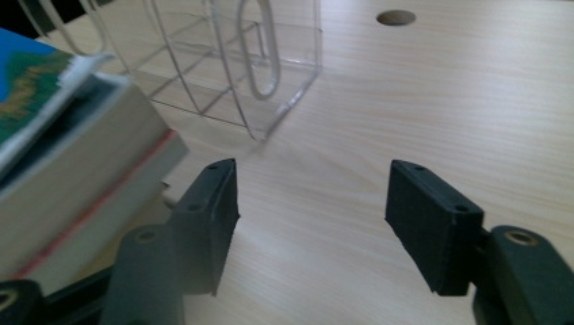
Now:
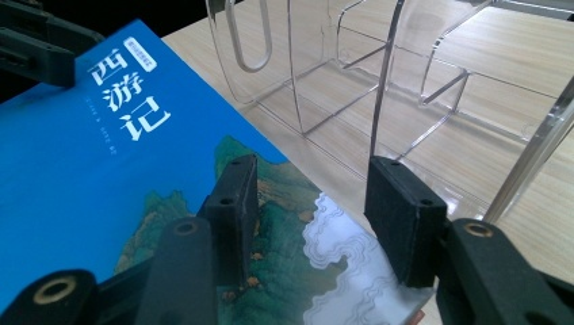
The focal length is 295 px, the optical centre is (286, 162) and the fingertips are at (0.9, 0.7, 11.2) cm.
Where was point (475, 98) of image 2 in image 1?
[281, 46]
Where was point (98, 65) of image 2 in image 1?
out of view
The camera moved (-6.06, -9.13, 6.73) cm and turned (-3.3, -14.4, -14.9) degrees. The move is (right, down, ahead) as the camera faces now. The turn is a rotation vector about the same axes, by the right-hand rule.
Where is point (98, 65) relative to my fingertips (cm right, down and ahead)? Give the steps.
Match in image 1: out of view, so can't triangulate
Depth by eye ≈ 19.1 cm
Right of the camera = (x - centre x) × depth / focal length = (98 - 286) × 19.1 / 295 = -12.2 cm
Down from the camera = (y - centre y) × depth / focal length = (65 - 162) × 19.1 / 295 = -6.3 cm
From the fingertips = (right, down, depth) - fingertips = (-12.2, -6.3, 19.1) - (0.9, 0.7, 11.2) = (-13.1, -7.0, 7.9) cm
Would the fingertips close on that exact spot? no
